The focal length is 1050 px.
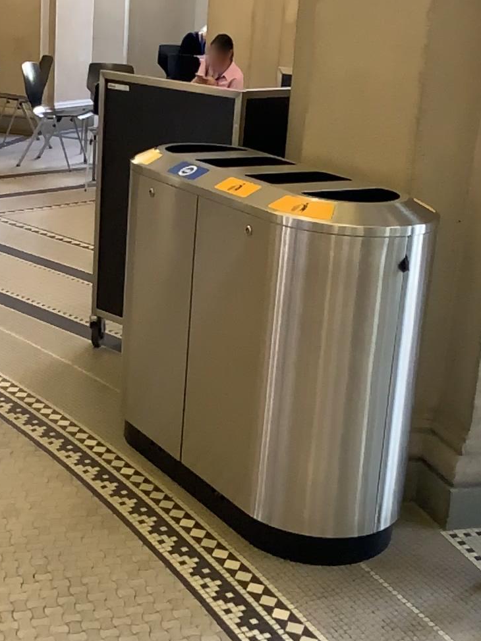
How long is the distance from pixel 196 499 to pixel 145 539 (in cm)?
27

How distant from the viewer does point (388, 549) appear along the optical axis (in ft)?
10.1

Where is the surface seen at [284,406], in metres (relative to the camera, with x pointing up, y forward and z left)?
(-0.23, 2.86, -0.12)

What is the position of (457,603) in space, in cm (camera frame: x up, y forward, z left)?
(-75, 285, -57)

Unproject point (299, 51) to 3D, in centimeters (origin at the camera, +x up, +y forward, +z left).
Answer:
(91, 354, -20)

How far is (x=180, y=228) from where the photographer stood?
10.2 feet

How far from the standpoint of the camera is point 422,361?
11.2 ft

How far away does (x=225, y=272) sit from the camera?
296 centimetres

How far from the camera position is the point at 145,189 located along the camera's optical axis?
3.28 m

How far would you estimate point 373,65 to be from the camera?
328 centimetres

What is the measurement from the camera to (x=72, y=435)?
3.65 metres

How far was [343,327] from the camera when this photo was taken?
273 centimetres

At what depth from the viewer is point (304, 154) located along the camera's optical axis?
3.56 m
